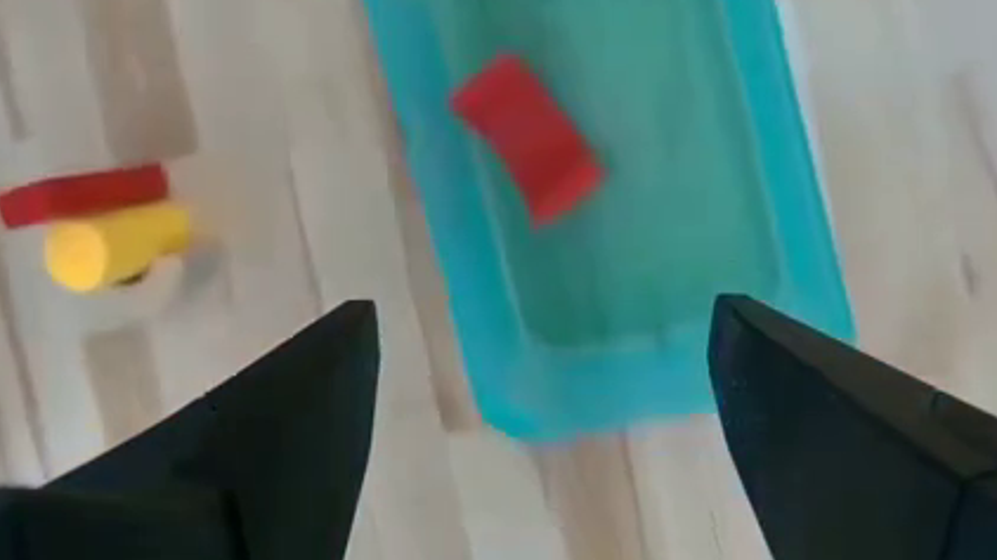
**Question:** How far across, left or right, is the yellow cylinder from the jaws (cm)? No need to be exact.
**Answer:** 16 to the left

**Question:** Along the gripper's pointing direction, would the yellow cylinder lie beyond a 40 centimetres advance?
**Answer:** no

